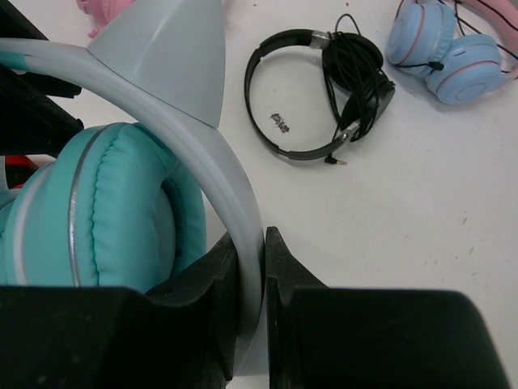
Which would be the incorrect pick if the instruction was 'take the one on the left in this view', the pale cat ear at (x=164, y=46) or the black headphones?
The black headphones.
Suppose the black headphones and the pale cat ear were shifted, keeping their distances from the camera, so it looked straight through both. Which would be at the back, the black headphones or the pale cat ear?
The black headphones.
Suppose the pale cat ear slid a tiny bit right within the picture. Would its on-screen distance from the black headphones grow?
No.
If the black headphones and the pale cat ear were lined up directly in front of the lens without changing how far each is from it, which would stay fully visible, the pale cat ear or the black headphones?
The pale cat ear.
